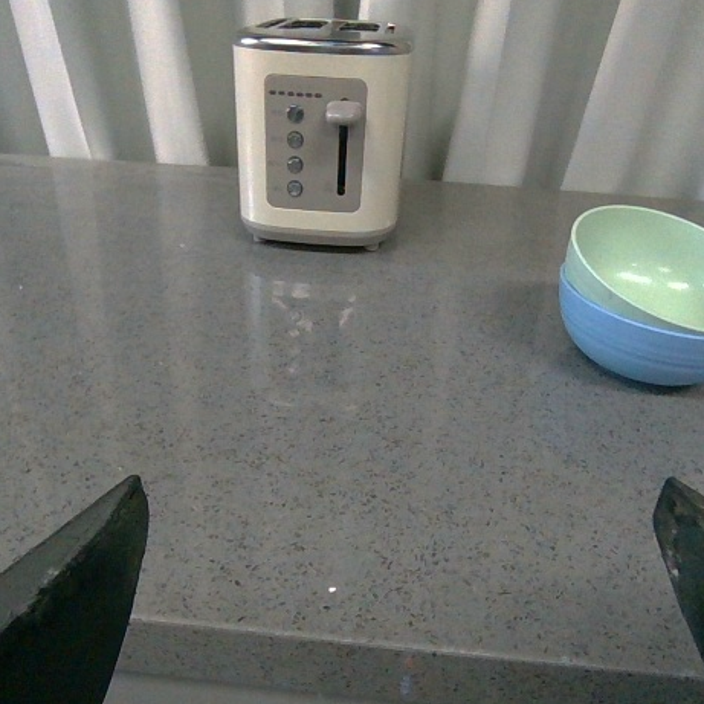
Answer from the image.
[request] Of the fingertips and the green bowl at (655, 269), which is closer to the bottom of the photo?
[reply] The fingertips.
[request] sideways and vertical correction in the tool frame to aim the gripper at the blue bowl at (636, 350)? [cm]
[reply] 17.3 cm to the right; 10.5 cm down.
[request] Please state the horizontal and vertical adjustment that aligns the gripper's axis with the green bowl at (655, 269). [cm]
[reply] 22.7 cm to the right; 9.0 cm down.
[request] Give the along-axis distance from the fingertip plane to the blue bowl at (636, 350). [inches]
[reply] 9.8 in.
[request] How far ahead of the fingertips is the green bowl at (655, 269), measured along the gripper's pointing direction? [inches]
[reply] 13.8 in.
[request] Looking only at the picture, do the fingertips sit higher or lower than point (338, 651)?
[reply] Higher.
